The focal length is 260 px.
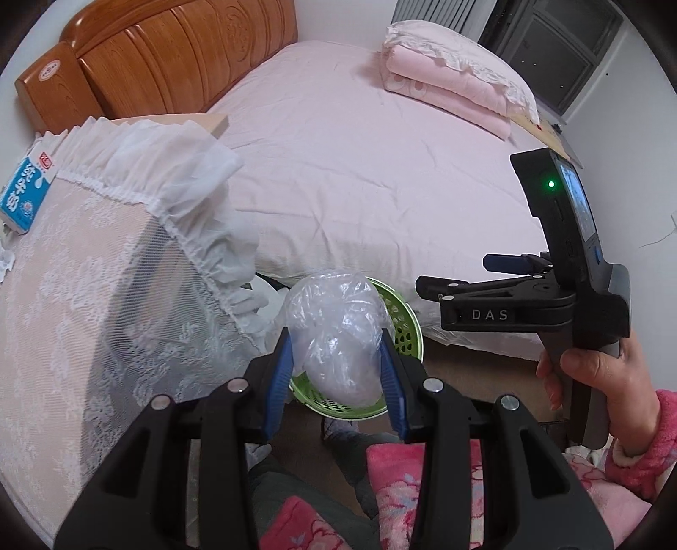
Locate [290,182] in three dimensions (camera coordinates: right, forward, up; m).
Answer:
(-0.103, 0.590, 0.224)

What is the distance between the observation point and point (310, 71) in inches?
34.52

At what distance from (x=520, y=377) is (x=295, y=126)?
56.49 inches

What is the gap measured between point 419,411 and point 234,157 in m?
0.235

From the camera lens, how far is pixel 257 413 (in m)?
0.069

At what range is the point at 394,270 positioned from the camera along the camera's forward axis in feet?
1.803

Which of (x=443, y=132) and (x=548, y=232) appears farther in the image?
(x=443, y=132)

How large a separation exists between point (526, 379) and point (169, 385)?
1422 mm

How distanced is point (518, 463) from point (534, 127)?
6.282 feet

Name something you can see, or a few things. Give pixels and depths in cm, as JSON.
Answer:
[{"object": "crumpled plastic bag", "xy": [338, 325], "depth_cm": 12.6}]

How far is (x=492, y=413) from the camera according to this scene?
0.064m

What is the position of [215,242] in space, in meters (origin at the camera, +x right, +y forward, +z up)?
(-0.121, 0.248, 0.035)

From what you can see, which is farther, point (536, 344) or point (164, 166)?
point (536, 344)

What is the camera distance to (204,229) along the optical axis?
0.768 ft

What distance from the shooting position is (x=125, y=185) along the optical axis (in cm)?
17.1

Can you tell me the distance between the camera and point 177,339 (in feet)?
0.742

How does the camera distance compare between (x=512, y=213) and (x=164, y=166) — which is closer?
(x=164, y=166)

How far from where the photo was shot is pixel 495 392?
36.46 inches
